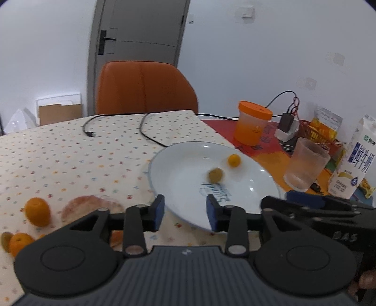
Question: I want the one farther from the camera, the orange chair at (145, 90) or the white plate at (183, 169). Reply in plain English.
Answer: Of the orange chair at (145, 90) and the white plate at (183, 169), the one sitting further away is the orange chair.

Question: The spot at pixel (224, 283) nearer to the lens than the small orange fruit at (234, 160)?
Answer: Yes.

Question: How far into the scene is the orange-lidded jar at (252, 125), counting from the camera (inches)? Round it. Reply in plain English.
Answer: From the lens, the orange-lidded jar at (252, 125) is about 17in away.

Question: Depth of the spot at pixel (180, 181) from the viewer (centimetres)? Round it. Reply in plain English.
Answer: The estimated depth of the spot at pixel (180, 181) from the camera is 28cm.

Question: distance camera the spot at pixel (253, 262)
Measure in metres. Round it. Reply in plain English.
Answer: The spot at pixel (253, 262) lies at roughly 0.05m from the camera.

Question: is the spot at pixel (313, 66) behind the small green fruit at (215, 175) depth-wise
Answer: Yes.

